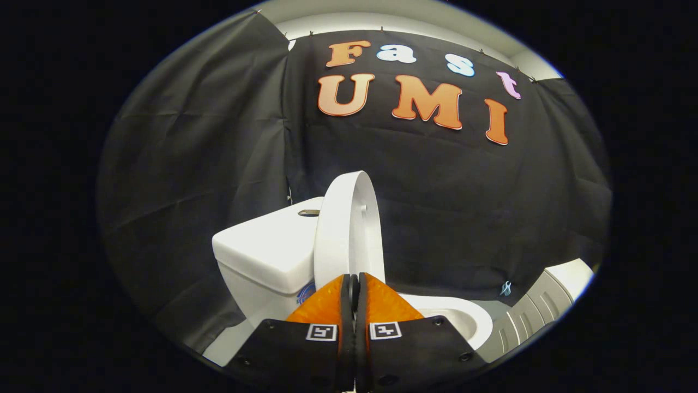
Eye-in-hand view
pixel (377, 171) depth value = 1.009 meters
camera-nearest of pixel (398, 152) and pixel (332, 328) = Pixel (332, 328)
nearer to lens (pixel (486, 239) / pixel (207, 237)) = Pixel (207, 237)
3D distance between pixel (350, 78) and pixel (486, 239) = 1.507 meters
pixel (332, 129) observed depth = 1.012 meters
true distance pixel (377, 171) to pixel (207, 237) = 1.044 meters
